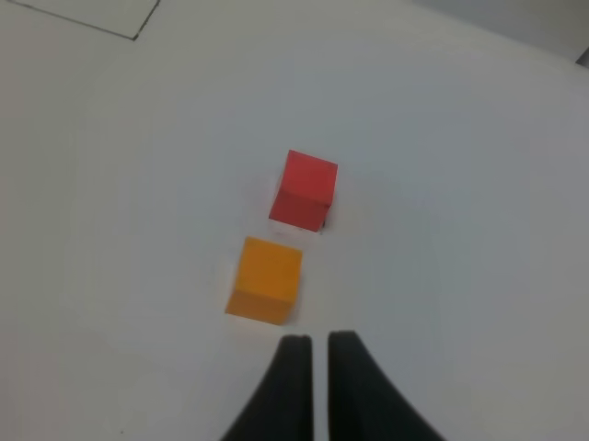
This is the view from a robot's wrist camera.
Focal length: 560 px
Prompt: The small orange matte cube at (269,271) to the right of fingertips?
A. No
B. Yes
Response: A

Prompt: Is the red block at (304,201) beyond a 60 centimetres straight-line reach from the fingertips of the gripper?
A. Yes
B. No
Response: B

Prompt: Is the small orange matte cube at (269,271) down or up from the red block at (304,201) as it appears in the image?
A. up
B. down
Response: B

